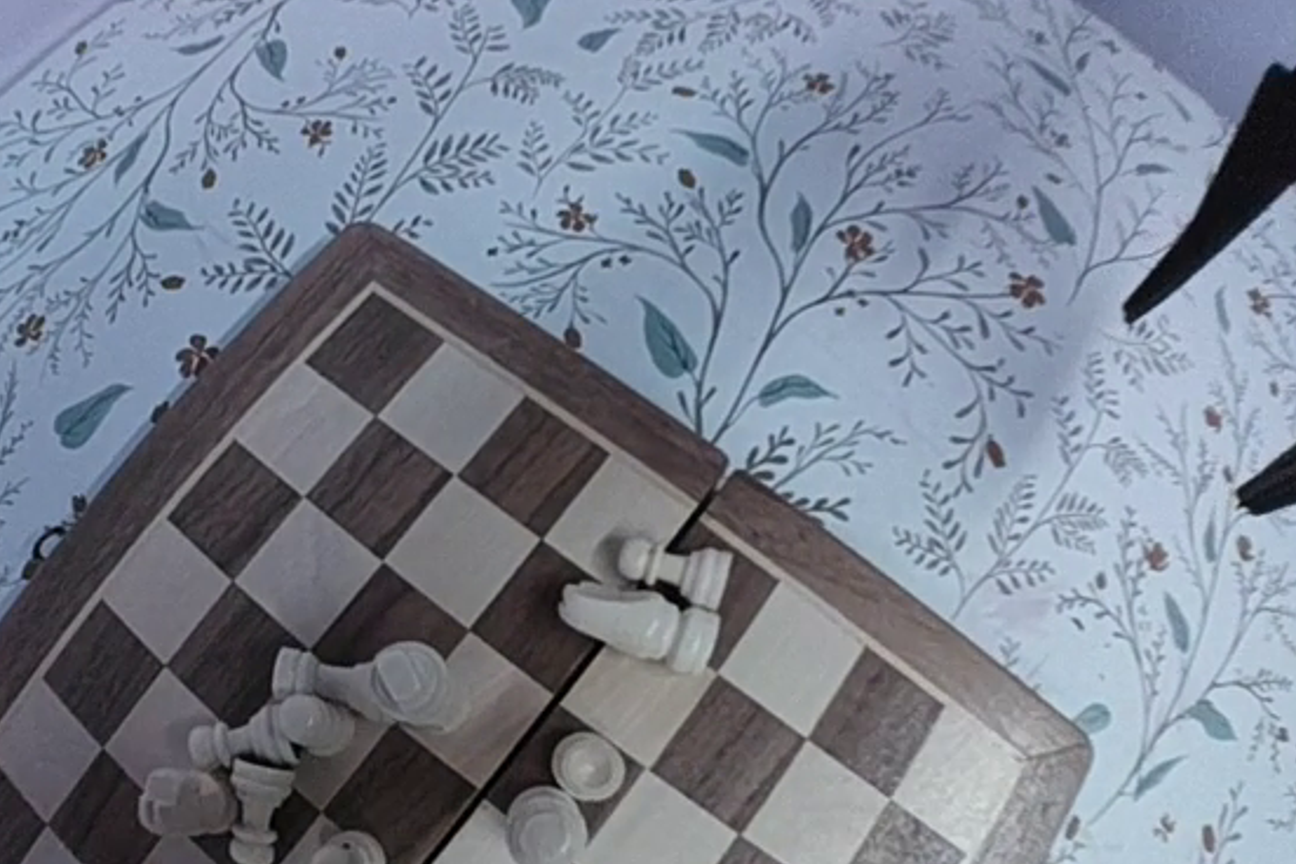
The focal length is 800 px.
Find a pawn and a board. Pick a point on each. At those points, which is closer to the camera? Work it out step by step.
Pawn: pixel (703, 569), depth ≈ 19.5 cm
Board: pixel (395, 463), depth ≈ 21.6 cm
Compare the depths: 19.5 < 21.6
Closer to the camera: pawn
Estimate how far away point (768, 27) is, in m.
0.31
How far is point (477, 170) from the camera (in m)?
0.28
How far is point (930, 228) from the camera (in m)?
0.28
